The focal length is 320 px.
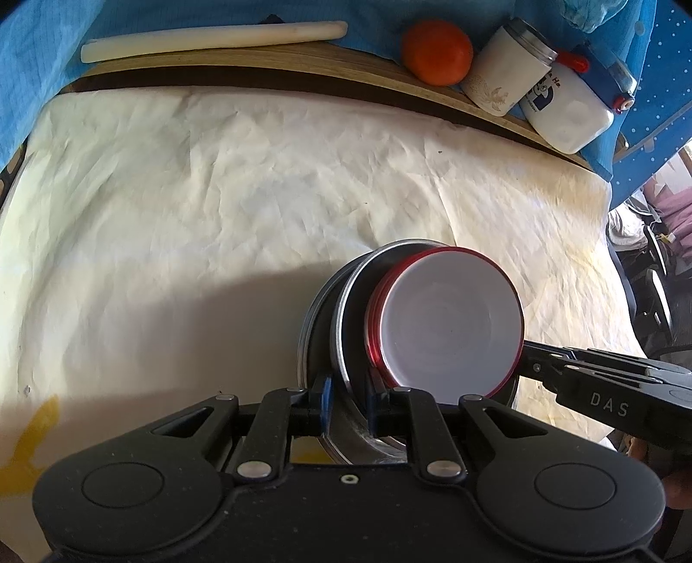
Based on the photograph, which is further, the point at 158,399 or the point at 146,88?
the point at 146,88

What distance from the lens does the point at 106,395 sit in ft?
0.484

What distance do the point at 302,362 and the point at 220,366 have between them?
5.8cm

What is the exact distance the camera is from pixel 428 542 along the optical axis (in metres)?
0.041

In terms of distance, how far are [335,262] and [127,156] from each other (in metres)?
0.197

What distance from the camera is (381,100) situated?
0.956 feet

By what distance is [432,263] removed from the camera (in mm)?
163

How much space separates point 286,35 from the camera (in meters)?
0.203

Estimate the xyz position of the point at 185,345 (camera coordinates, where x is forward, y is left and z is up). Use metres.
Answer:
(0.177, 0.097, -0.028)

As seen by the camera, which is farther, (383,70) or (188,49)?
(383,70)

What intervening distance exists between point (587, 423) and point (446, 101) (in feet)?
1.217

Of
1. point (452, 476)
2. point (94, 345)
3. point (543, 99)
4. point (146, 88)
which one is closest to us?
point (452, 476)

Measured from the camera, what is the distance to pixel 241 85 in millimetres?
249

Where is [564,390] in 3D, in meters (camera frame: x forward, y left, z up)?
(0.136, -0.112, -0.047)

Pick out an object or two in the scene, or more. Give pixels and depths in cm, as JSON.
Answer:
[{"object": "white jug", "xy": [570, 108], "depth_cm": 25.2}, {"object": "white rolling pin", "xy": [207, 39], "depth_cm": 17.8}, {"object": "white canister", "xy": [506, 73], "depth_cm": 23.2}, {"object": "creased white cloth", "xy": [216, 195], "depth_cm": 21.8}]

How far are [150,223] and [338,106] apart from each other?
0.208 meters

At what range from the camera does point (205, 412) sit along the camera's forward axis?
84 millimetres

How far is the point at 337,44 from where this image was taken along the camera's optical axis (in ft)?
0.775
